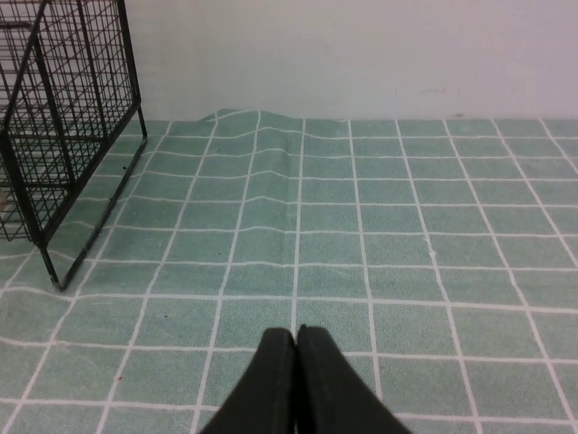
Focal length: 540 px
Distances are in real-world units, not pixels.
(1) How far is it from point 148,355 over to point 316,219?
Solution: roughly 176 millimeters
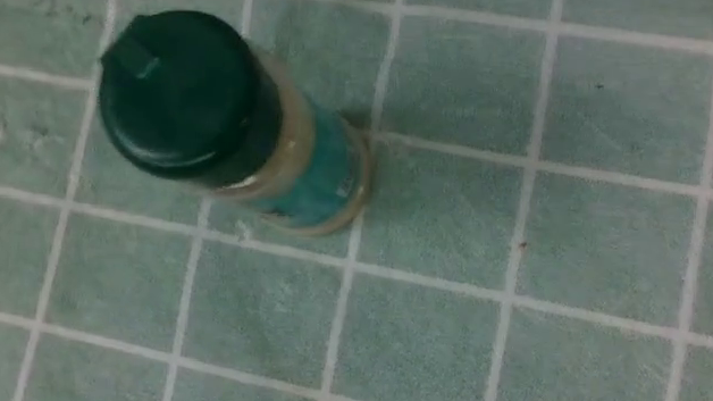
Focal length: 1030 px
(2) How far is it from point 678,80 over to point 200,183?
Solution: roughly 152 millimeters
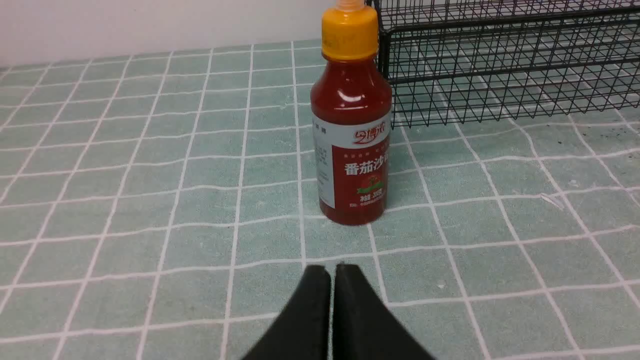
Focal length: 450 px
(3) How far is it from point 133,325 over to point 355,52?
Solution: roughly 203 millimeters
